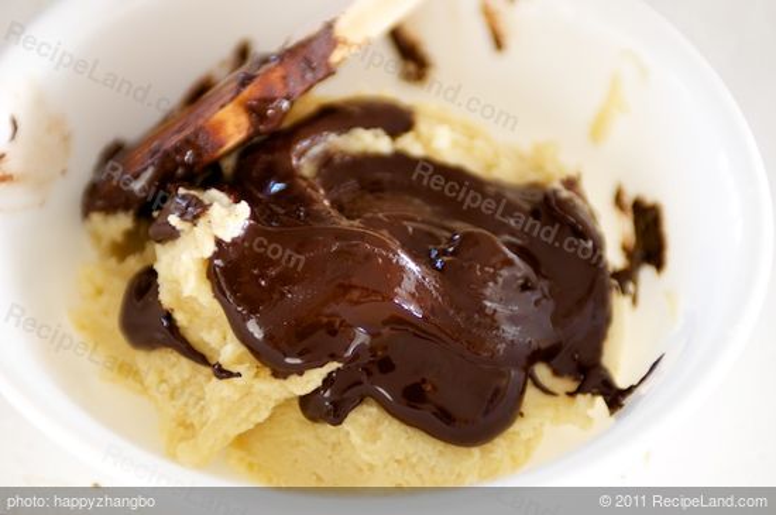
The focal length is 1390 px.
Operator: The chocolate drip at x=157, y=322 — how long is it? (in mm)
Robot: 35 millimetres
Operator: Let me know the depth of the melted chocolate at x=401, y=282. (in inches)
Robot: 13.9 inches
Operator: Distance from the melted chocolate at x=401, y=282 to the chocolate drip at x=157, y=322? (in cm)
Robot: 6.8 centimetres
